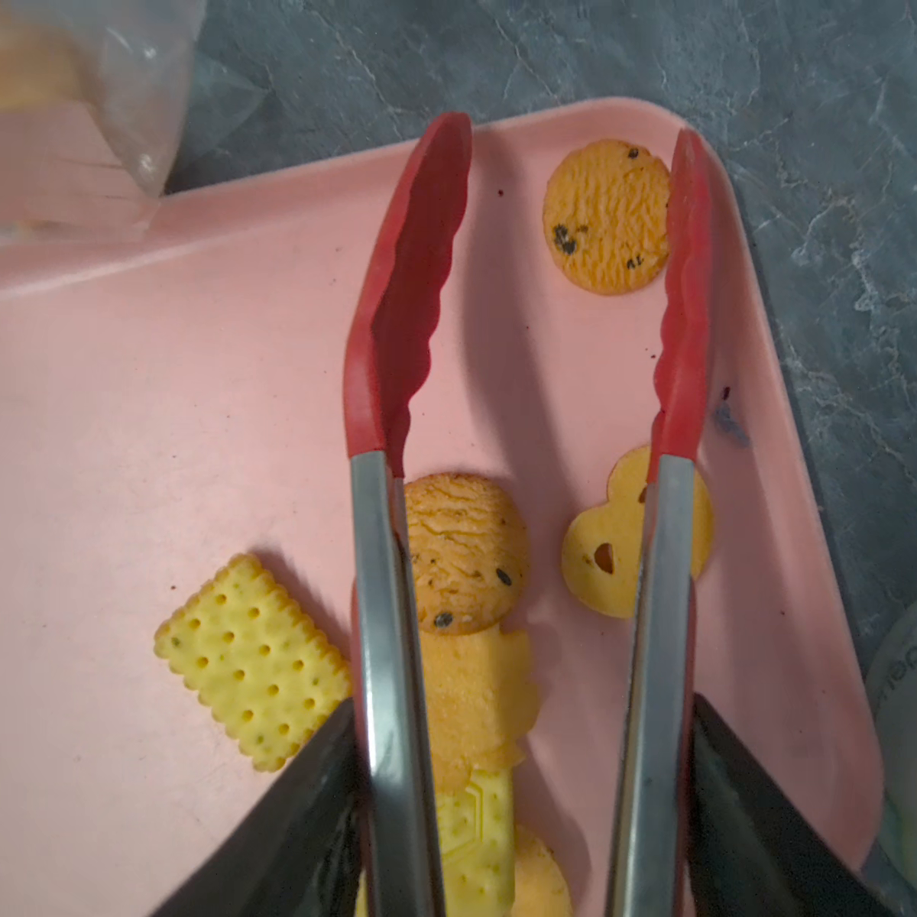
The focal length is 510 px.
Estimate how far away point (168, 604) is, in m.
0.144
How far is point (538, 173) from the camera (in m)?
0.158
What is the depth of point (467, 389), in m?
0.152
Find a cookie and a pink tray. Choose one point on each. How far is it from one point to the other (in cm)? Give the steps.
Cookie: pixel (606, 202), depth ≈ 15.2 cm
Pink tray: pixel (86, 403), depth ≈ 14.5 cm
Offset in the image plane ≈ 15.8 cm
Depth offset = 15.2 − 14.5 = 0.7 cm
Straight-line distance = √(offset in the image plane² + depth offset²) = √(15.8² + 0.7²) = 15.8 cm
